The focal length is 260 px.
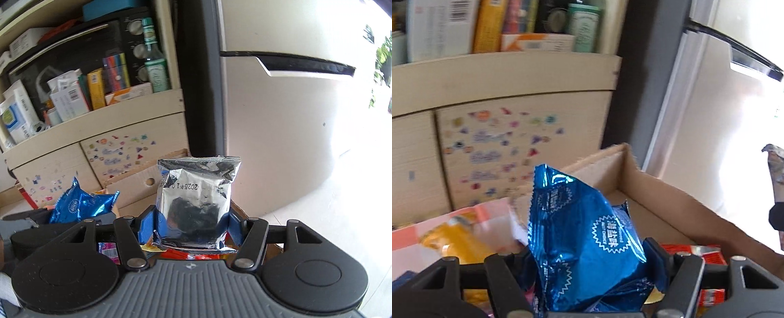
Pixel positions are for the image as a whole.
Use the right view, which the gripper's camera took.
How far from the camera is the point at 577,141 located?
41.4cm

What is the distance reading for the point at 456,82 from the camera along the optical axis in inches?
10.08

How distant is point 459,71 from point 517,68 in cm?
7.3

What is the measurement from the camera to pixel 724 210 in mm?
876

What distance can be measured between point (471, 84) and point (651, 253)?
265 millimetres

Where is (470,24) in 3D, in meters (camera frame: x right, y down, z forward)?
(-0.131, -0.152, 0.233)

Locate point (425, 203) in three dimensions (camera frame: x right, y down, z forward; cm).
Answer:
(-22.9, 5.6, 30.1)

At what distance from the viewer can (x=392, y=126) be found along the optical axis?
0.228 m

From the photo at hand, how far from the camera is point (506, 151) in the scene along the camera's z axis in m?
0.346

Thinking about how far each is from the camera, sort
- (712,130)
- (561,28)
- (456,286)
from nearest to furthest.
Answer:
(456,286)
(561,28)
(712,130)

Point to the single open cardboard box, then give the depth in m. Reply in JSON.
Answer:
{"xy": [670, 202], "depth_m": 0.334}

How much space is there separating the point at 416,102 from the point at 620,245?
0.267m

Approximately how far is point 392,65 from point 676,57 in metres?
0.405

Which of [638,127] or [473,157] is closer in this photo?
[473,157]

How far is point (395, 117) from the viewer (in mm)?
226

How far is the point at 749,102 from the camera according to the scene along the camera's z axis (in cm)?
48.8

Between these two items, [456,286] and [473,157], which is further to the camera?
[473,157]

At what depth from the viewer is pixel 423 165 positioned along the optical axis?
10.90 inches
